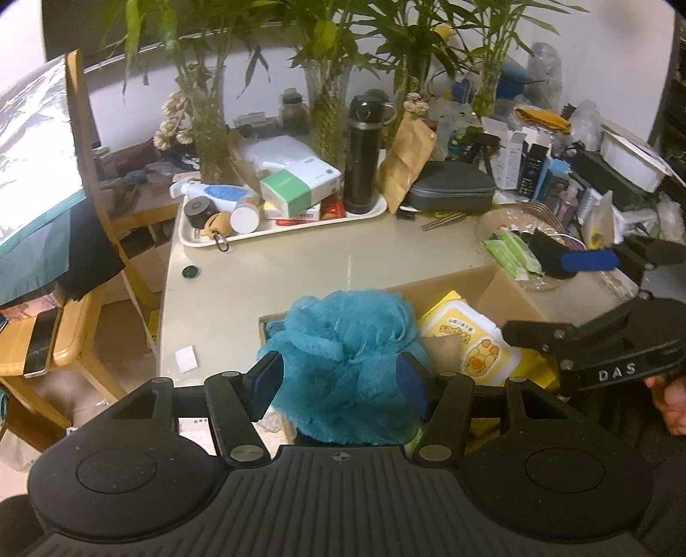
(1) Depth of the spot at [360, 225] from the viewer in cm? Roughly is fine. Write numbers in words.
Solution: sixty-three centimetres
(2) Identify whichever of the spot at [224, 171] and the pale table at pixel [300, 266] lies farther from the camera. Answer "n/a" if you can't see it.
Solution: the spot at [224, 171]
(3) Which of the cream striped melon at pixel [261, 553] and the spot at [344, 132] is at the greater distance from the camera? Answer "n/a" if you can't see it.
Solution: n/a
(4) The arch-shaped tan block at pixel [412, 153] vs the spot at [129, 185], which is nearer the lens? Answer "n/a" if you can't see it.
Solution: n/a
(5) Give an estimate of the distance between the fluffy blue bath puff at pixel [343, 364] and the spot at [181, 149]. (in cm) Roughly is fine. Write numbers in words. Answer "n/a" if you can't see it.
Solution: ninety centimetres
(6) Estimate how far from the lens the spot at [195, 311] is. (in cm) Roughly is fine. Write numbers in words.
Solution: forty-seven centimetres
